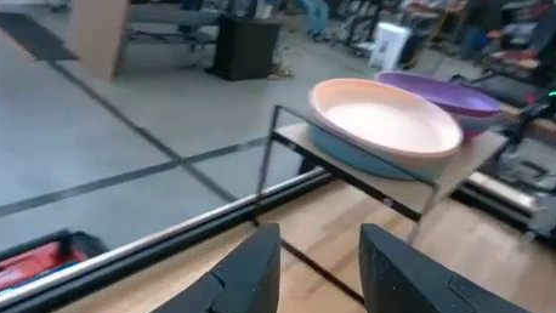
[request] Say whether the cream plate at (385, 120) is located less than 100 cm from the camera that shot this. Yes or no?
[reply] yes
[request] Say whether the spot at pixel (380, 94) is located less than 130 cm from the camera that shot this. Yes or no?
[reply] yes
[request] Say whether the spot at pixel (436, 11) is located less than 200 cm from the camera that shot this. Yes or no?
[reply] no
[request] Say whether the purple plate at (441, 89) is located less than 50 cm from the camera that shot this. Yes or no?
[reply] no
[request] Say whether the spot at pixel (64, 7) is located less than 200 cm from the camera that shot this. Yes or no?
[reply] no
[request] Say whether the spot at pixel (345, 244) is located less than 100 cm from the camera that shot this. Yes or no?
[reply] yes
